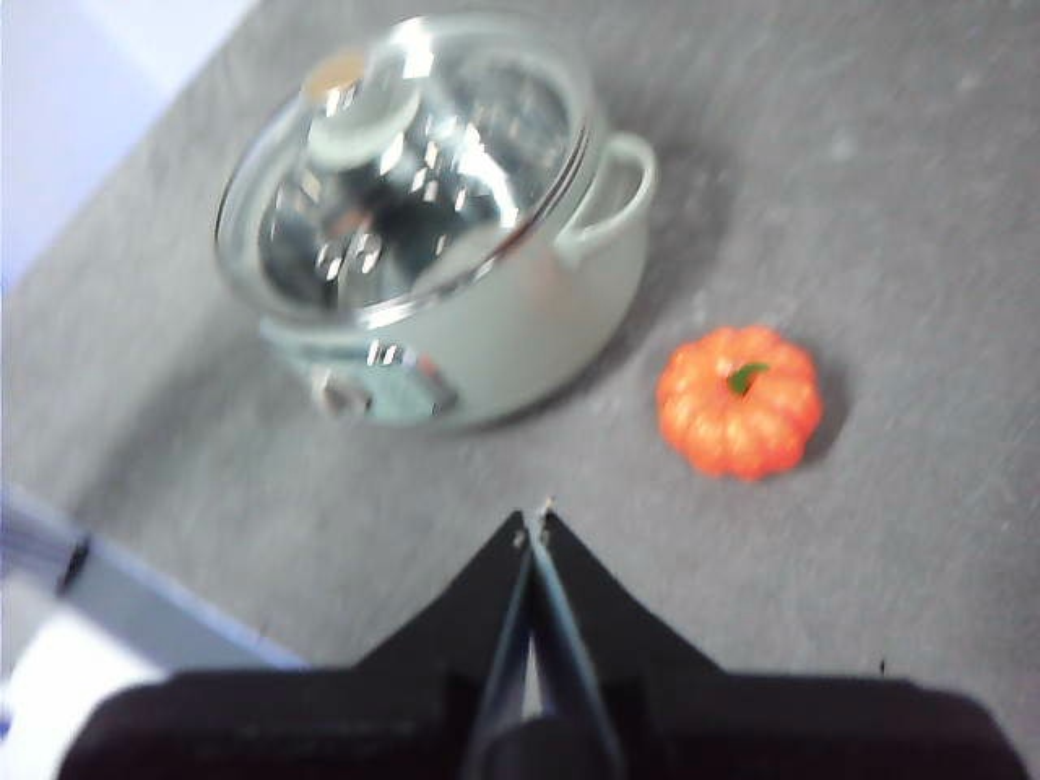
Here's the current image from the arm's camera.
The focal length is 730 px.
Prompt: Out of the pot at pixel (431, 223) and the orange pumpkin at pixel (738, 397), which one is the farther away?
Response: The pot

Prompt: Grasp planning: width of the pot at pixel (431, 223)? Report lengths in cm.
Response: About 22 cm

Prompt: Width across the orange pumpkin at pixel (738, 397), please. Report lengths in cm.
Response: About 8 cm

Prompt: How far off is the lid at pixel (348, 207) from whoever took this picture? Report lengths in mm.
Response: About 519 mm

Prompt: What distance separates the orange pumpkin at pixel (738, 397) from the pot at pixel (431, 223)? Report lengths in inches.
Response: About 11 in

